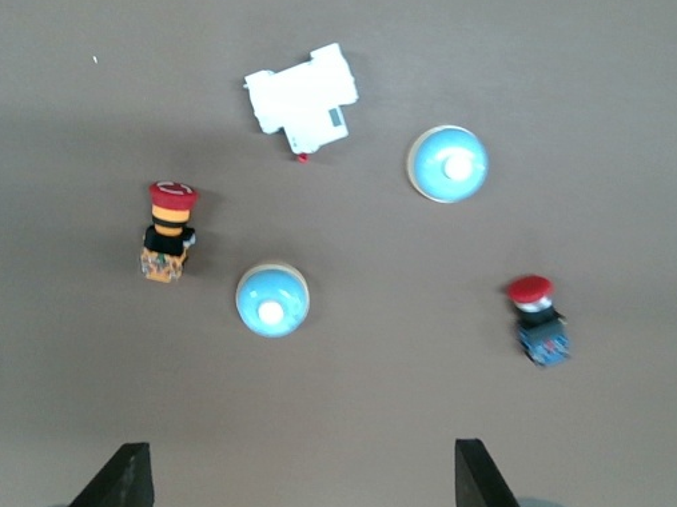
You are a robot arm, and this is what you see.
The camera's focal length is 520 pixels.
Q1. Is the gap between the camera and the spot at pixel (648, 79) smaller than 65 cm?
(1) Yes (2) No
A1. 1

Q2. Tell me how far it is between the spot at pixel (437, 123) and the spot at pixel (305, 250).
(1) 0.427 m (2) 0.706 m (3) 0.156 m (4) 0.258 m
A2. 3

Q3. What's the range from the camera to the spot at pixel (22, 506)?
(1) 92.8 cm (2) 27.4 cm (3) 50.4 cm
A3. 3

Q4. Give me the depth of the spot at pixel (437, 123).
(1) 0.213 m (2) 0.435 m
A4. 2

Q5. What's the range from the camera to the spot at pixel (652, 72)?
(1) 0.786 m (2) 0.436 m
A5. 2

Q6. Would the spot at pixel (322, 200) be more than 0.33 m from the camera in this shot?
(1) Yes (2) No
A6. 1

